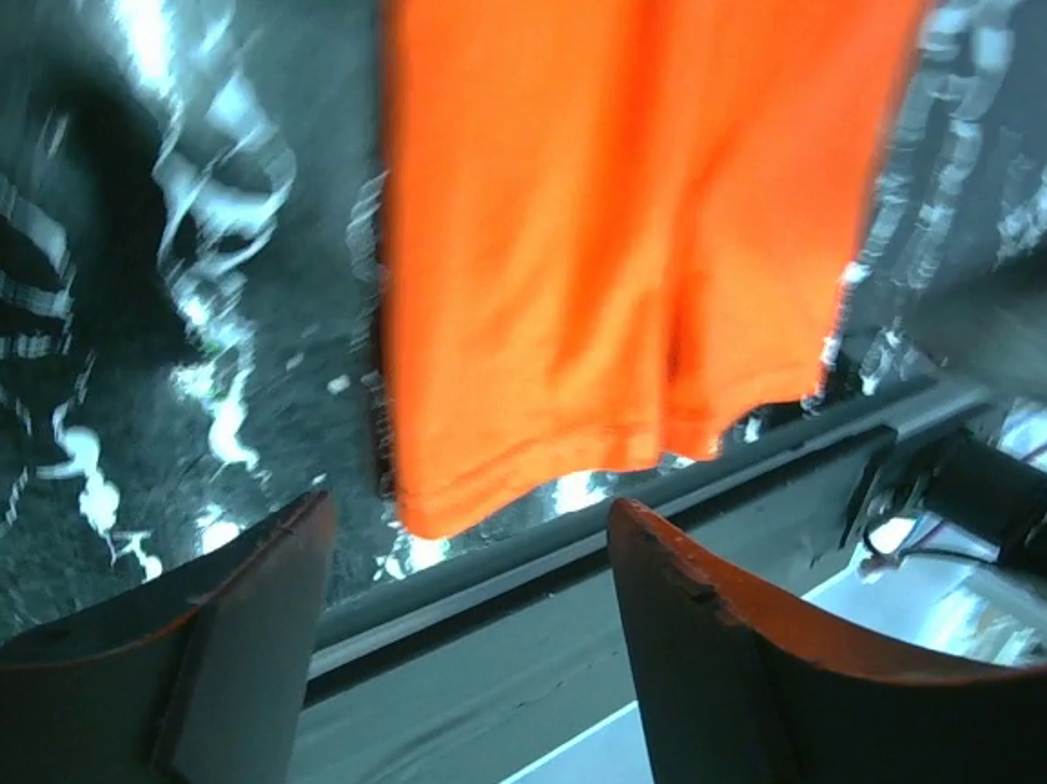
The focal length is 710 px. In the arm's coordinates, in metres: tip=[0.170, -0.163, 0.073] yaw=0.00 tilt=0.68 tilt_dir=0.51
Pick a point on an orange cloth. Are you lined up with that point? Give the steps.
Orange cloth: pixel (634, 156)
Where the gripper would land if lowered straight down: (340, 388)
Error right in the image ~ 0.090 m
Error up in the image ~ 0.052 m
Image right, in the arm's axes = (cos(yaw), sin(yaw)) = (cos(0.00), sin(0.00)) = (1.000, 0.000)
Image up, in the arm's axes = (-sin(yaw), cos(yaw)) = (0.000, 1.000)
Move = error right * image right + error up * image up = 0.090 * (1.000, 0.000) + 0.052 * (0.000, 1.000) = (0.090, 0.052) m
Target = tip + move = (0.170, -0.163) + (0.090, 0.052) = (0.260, -0.111) m
Length of the move = sqrt(0.090**2 + 0.052**2) = 0.104 m
Lined up (within 0.02 m)? 0.104 >= 0.02, so no
